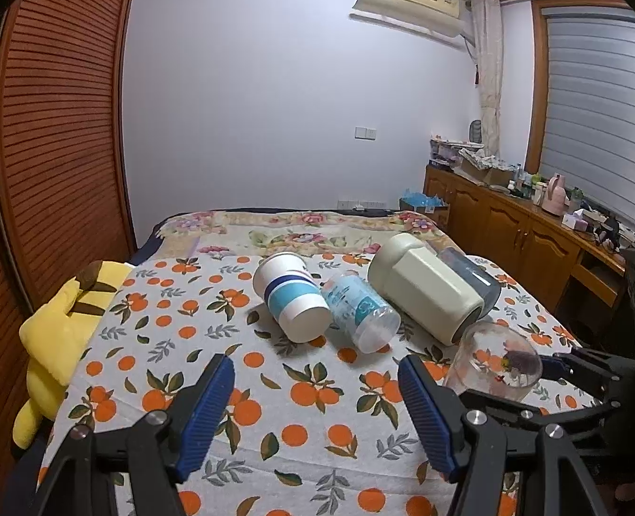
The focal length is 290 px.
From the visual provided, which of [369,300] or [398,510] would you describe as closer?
[398,510]

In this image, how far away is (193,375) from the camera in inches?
9.56

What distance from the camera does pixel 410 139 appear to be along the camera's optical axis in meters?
2.202

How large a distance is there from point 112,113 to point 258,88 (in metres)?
1.207

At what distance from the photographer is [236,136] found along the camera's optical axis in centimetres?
193.4

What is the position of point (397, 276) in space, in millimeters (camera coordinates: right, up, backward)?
(93, -21, -330)

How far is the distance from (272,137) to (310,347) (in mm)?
1995

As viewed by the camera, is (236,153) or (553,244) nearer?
(553,244)

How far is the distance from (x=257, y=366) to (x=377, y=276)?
7.06 inches

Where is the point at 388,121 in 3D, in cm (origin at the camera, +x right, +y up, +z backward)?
(56.4, 110.5, -210.0)

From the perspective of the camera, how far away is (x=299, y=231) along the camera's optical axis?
51.16 inches

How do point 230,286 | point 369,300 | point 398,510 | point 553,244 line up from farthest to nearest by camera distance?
1. point 553,244
2. point 230,286
3. point 369,300
4. point 398,510

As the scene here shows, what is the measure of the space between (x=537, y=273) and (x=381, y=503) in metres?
1.583

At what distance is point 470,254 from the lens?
180.4cm

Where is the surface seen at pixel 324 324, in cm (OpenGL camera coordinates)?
(0.7, -6.8, -29.6)

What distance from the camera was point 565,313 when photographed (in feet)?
3.619

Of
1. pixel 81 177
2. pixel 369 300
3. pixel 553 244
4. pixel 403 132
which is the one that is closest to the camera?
pixel 369 300

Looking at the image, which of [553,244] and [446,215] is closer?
[553,244]

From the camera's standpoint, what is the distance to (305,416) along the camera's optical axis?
217 millimetres

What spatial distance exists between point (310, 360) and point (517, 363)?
0.193m

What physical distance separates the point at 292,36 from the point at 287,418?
7.494ft

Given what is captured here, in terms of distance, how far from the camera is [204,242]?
3.540 feet

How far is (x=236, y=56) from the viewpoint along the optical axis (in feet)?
5.416
